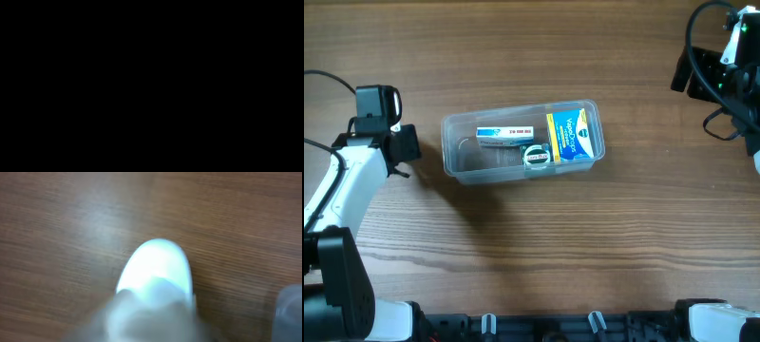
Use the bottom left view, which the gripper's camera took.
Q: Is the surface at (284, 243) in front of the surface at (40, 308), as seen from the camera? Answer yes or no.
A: yes
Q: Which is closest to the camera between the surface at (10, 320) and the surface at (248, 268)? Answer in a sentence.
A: Out of the surface at (10, 320) and the surface at (248, 268), closest to the camera is the surface at (248, 268).
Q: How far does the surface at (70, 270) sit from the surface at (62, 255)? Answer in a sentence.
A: The straight-line distance between the surface at (62, 255) and the surface at (70, 270) is 1.9 centimetres.
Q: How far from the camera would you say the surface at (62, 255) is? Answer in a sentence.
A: In this image, the depth of the surface at (62, 255) is roughly 16.7 centimetres.
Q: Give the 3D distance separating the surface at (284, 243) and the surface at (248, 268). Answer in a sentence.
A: The actual distance between the surface at (284, 243) and the surface at (248, 268) is close to 4.1 centimetres.
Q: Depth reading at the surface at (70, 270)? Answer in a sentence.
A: The depth of the surface at (70, 270) is 16.6 centimetres.
